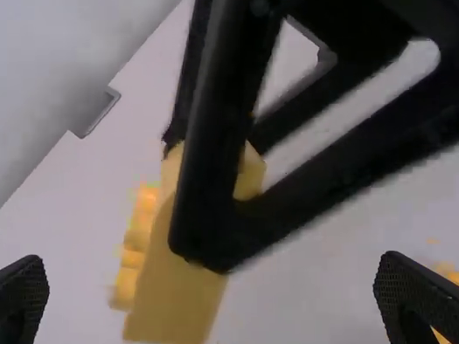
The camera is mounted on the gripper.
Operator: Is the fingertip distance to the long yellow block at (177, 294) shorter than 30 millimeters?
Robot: Yes.
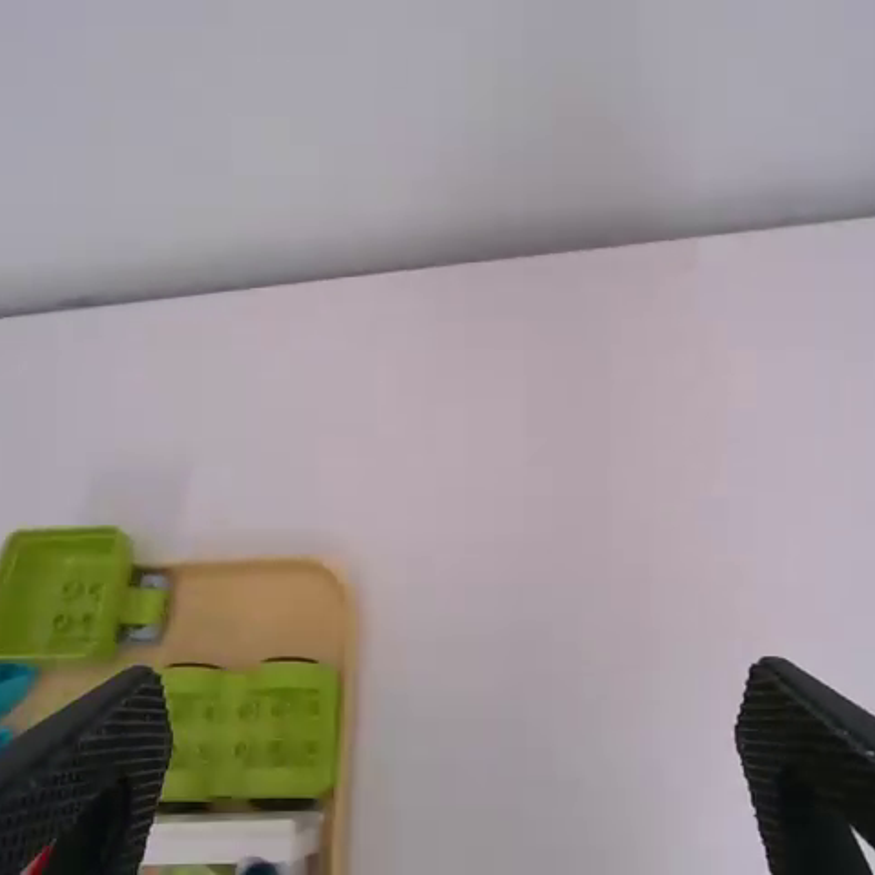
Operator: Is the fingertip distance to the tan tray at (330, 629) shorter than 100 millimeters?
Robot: No.
